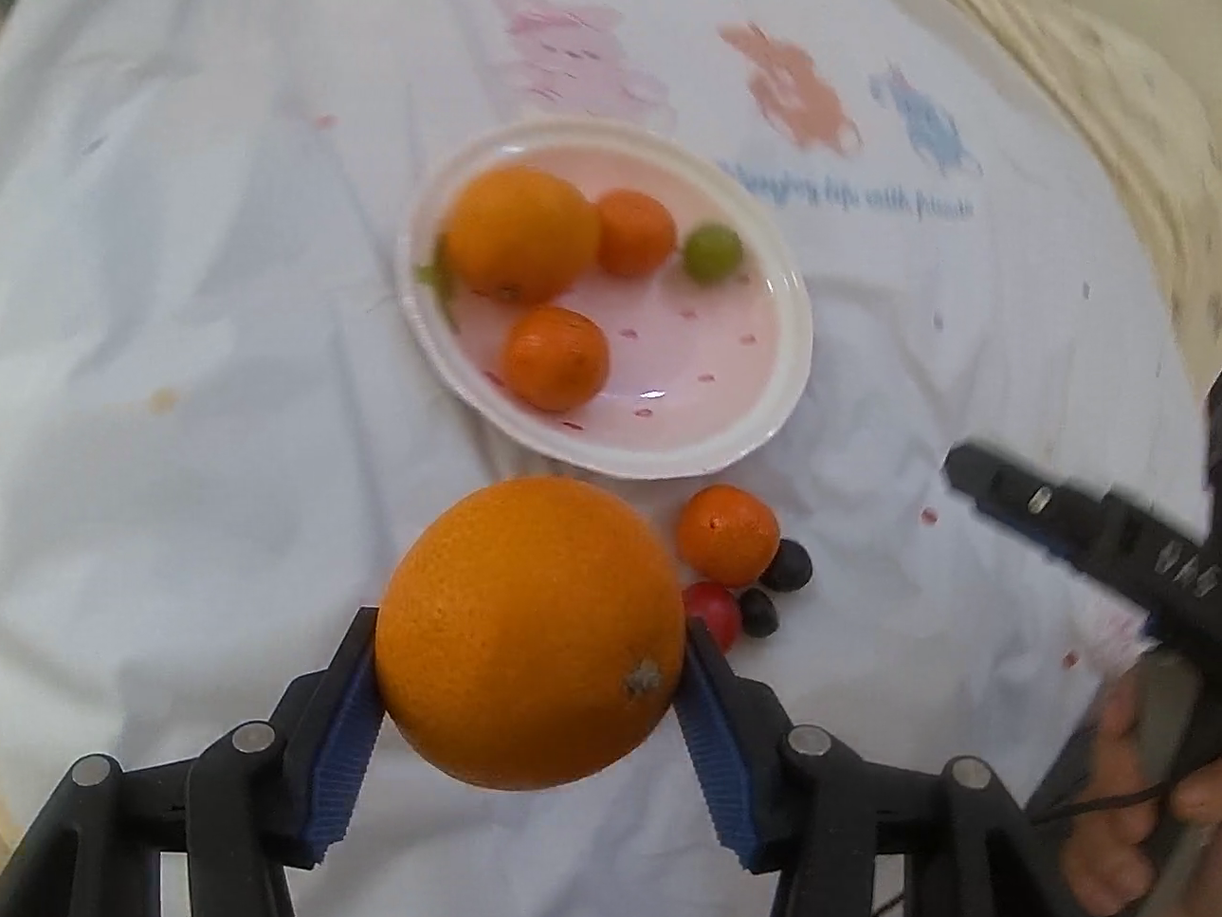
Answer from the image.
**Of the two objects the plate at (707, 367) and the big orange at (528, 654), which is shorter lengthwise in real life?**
The big orange

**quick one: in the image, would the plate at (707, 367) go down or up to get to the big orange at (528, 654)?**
Down

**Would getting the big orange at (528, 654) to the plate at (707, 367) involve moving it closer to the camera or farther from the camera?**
Farther

